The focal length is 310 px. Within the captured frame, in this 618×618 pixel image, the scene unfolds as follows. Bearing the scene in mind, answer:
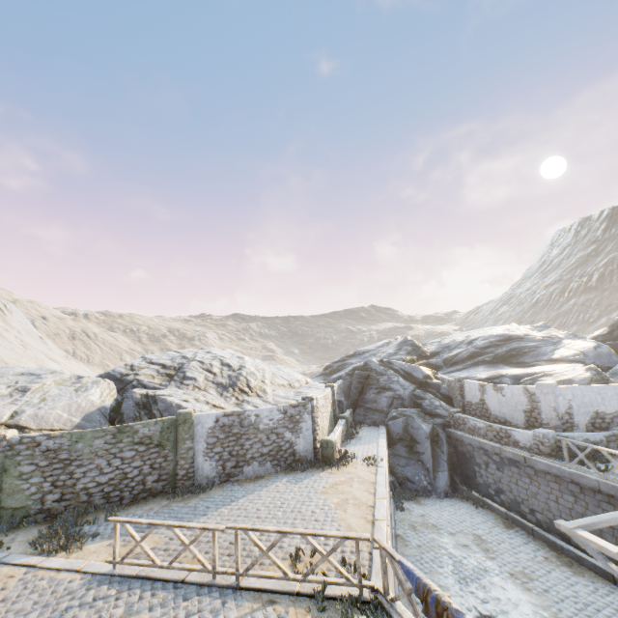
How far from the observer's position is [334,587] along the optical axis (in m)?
6.91

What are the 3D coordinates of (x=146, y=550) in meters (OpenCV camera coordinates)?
(-4.18, 6.21, 7.94)

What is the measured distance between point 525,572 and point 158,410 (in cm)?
1672

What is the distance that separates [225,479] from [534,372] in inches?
897

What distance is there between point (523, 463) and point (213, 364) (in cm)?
2013

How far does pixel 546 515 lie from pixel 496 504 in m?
2.80

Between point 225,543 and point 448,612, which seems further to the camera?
point 225,543

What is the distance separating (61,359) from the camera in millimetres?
62094

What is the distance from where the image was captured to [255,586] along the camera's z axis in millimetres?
7109

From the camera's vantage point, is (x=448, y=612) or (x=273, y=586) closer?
(x=448, y=612)

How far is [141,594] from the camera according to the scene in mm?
7188

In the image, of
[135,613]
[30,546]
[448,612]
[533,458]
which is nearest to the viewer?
[448,612]

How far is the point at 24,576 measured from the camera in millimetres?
8094

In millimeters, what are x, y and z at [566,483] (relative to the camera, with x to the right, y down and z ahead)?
(10631, 7201, 12766)

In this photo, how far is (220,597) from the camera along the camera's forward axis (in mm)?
6938

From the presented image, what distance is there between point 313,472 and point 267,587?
7.16m

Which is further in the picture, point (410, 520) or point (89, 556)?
point (410, 520)

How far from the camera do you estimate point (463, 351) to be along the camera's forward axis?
30062 mm

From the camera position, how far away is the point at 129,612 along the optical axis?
6.67 metres

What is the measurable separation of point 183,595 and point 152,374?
52.8 ft

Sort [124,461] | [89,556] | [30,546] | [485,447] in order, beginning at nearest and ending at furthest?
1. [89,556]
2. [30,546]
3. [124,461]
4. [485,447]

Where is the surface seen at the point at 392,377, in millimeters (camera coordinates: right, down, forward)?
(6424, 5236, 23766)

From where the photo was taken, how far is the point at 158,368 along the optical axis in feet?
73.9
